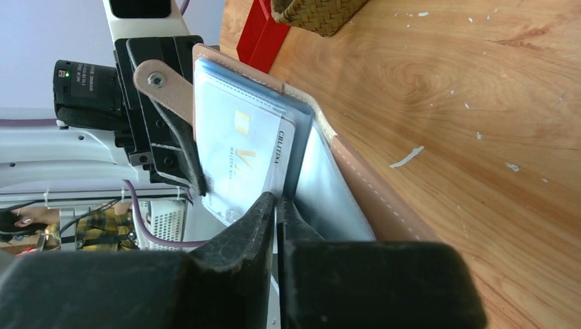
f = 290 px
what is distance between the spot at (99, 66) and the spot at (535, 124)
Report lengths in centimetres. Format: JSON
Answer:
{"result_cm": 34}
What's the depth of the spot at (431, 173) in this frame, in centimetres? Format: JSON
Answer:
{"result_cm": 21}
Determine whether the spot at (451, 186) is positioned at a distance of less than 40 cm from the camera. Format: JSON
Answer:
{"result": true}
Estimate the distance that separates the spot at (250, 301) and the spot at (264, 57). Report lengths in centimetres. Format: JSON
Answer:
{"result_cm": 39}
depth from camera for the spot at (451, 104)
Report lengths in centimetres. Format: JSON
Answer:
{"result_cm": 19}
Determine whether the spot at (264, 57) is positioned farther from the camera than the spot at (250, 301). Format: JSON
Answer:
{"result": true}
